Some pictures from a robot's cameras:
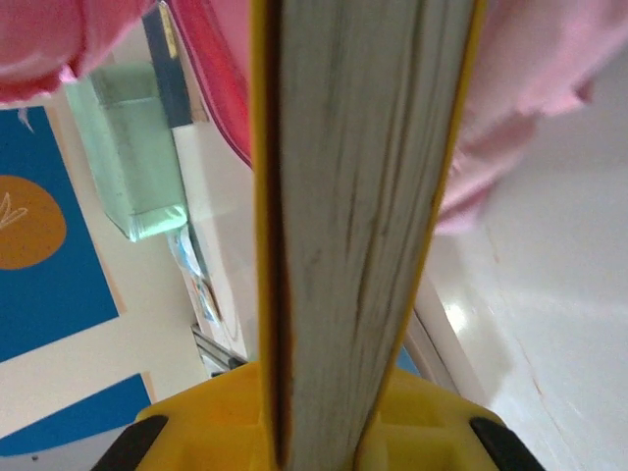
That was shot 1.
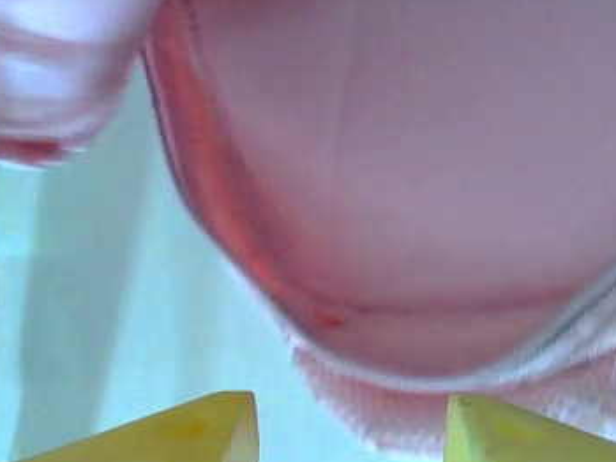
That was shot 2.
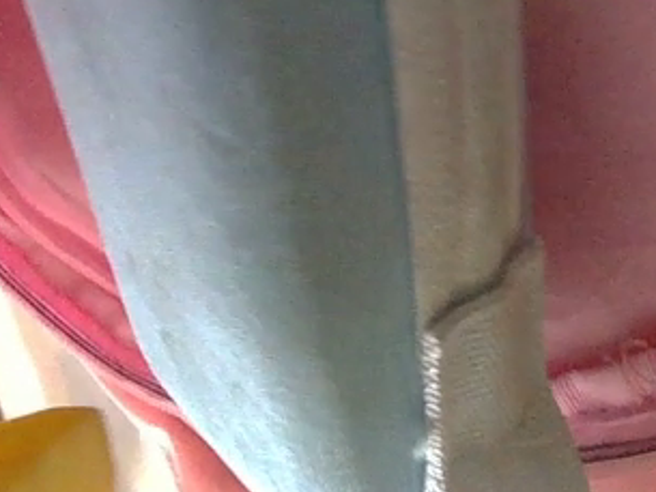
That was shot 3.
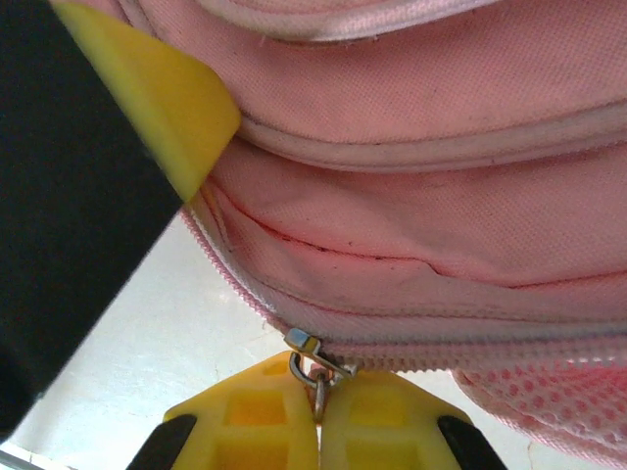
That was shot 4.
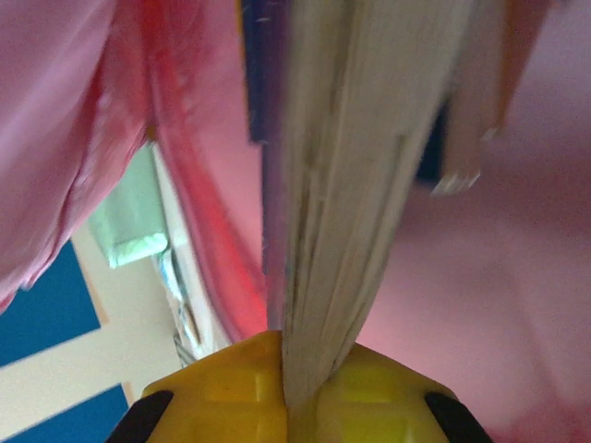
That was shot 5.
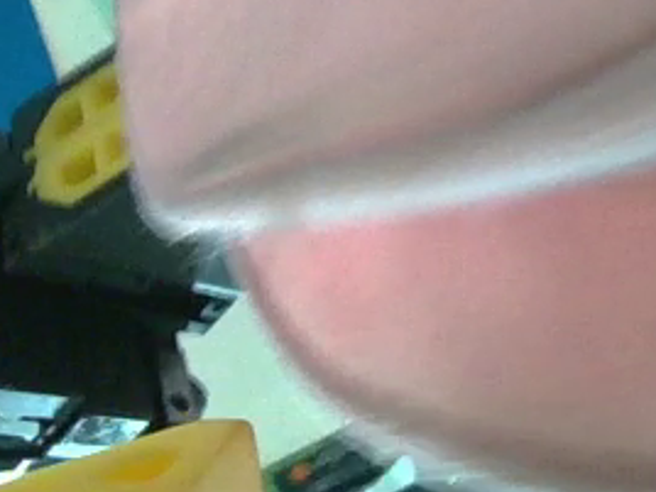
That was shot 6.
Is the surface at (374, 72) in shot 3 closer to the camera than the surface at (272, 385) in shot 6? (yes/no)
yes
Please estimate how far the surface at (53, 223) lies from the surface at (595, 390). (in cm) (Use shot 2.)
39.9 centimeters
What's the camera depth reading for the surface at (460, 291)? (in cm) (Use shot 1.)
23.2 centimeters
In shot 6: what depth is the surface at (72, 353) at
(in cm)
25.3 centimeters
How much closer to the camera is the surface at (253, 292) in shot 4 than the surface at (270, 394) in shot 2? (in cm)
24.0 centimeters
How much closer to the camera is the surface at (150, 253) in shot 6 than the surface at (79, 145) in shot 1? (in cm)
47.0 centimeters
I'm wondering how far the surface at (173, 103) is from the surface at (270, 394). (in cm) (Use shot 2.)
13.9 centimeters
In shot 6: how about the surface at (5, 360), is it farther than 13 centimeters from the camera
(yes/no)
yes
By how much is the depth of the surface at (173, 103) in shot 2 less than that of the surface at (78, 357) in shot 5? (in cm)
41.9 centimeters
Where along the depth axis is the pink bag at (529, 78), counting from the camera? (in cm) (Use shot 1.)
16.7 centimeters
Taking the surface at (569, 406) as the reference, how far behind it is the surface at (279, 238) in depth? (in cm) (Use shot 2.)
10.2 centimeters
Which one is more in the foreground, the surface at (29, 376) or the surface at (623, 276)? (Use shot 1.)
the surface at (623, 276)
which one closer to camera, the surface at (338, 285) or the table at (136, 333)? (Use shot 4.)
the surface at (338, 285)
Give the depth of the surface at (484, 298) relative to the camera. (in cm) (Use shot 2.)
21.4 centimeters
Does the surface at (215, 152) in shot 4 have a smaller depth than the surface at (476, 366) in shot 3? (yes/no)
yes
